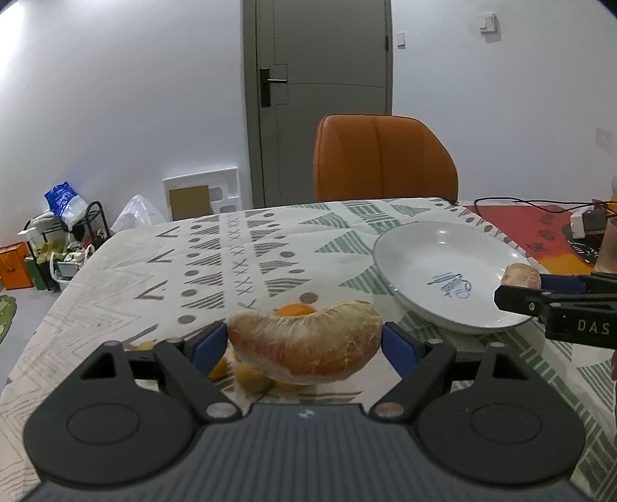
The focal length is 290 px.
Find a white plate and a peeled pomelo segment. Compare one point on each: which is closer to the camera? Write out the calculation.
White plate: pixel (432, 247), depth ≈ 34.8 cm
Peeled pomelo segment: pixel (305, 344), depth ≈ 13.1 cm
Compare the depths: 13.1 < 34.8
Answer: peeled pomelo segment
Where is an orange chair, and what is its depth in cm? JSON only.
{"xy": [382, 158], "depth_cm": 78.2}
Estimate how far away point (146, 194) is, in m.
1.506
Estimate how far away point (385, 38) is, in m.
1.319
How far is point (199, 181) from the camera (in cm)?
153.0
